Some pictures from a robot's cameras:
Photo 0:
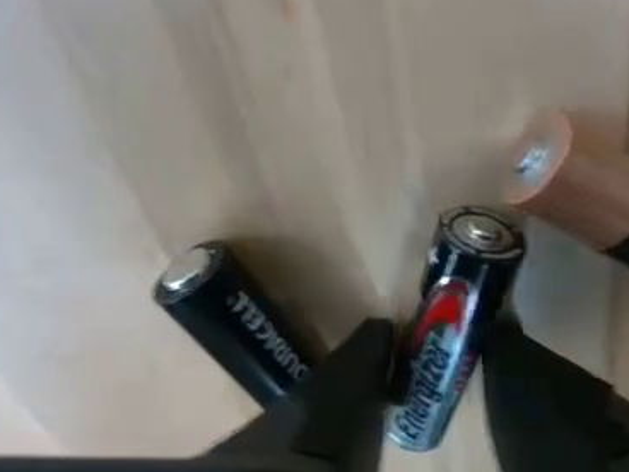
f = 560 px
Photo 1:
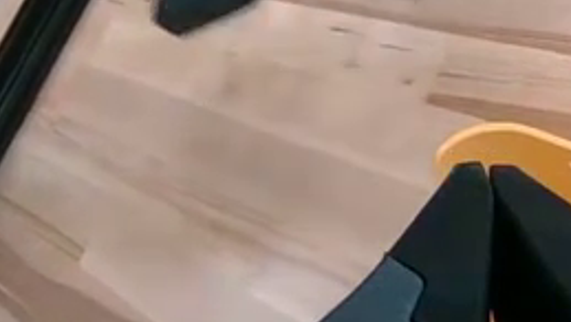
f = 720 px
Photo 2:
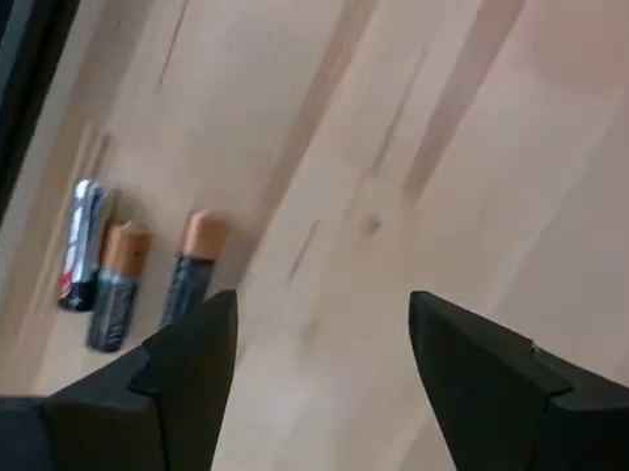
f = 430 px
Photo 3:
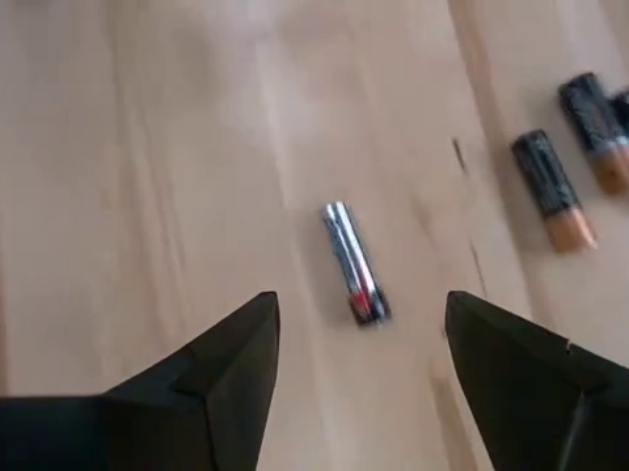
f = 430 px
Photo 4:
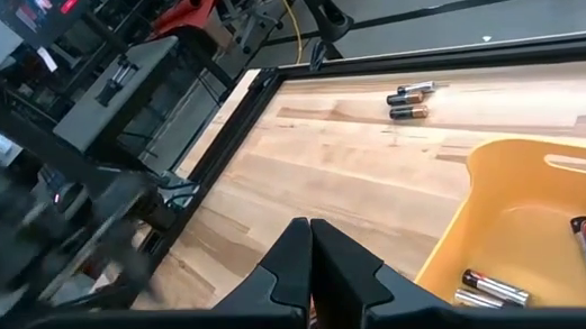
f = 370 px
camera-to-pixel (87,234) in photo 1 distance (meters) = 0.562
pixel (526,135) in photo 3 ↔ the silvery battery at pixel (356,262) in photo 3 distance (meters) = 0.082
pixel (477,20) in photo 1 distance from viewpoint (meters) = 0.387
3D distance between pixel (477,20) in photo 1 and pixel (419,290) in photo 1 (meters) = 0.346
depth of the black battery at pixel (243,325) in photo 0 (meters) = 0.089
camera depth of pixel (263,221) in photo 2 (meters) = 0.151
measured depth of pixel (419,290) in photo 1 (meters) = 0.067
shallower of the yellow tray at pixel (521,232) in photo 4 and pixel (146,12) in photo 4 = yellow tray at pixel (521,232) in photo 4
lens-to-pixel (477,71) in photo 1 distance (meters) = 0.377
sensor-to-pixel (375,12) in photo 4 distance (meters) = 2.485
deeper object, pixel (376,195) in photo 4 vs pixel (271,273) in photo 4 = pixel (376,195) in photo 4
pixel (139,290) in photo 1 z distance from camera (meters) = 0.502
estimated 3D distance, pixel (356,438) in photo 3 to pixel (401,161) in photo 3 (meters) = 0.113
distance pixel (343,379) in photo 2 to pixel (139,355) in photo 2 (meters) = 0.105
